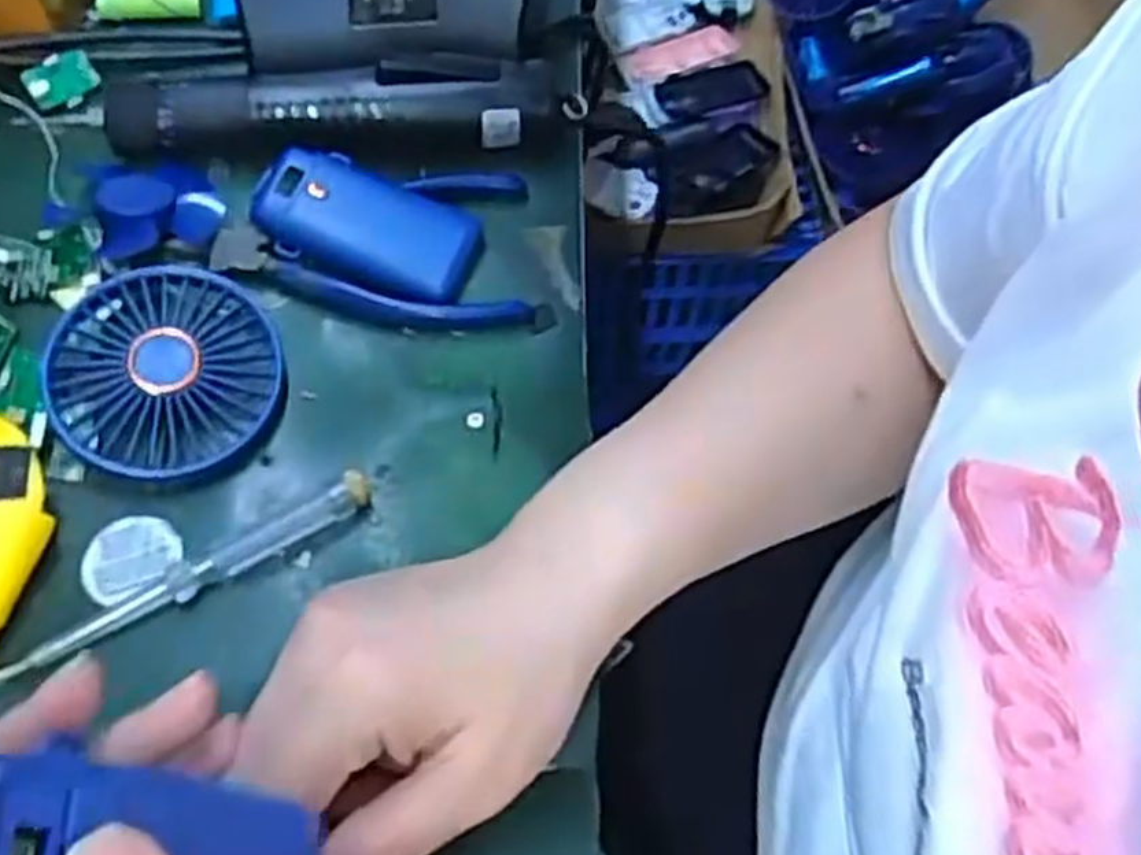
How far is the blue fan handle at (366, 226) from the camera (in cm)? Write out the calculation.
Edges: (259, 183), (471, 274)
Real span across the line of sight ≈ 9.7 cm
Apparent span = sqrt((471 - 259)^2 + (274 - 183)^2) = 231 px
Focal length ≈ 1100 px
Depth = focal length * real span / apparent span = 1100 * 9.7 / 231 = 46.2 cm
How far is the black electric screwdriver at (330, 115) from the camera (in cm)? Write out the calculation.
Edges: (102, 123), (562, 100)
Real span across the line of sight ≈ 20.1 cm
Apparent span = sqrt((562 - 102)^2 + (123 - 100)^2) = 461 px
Depth = focal length * real span / apparent span = 1100 * 20.1 / 461 = 48.0 cm
